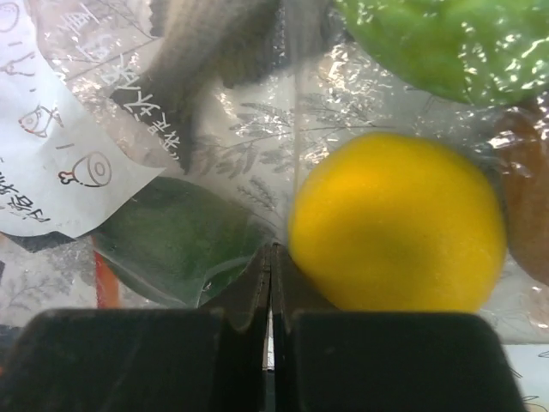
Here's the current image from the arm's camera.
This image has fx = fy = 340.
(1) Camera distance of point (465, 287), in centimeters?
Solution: Close to 11.0 cm.
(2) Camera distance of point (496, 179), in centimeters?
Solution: Close to 12.7 cm.
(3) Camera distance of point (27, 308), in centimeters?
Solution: Close to 31.9 cm.
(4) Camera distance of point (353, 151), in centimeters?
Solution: Close to 12.1 cm.
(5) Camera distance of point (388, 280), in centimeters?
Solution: Close to 11.2 cm.
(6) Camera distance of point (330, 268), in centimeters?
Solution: Close to 11.4 cm.
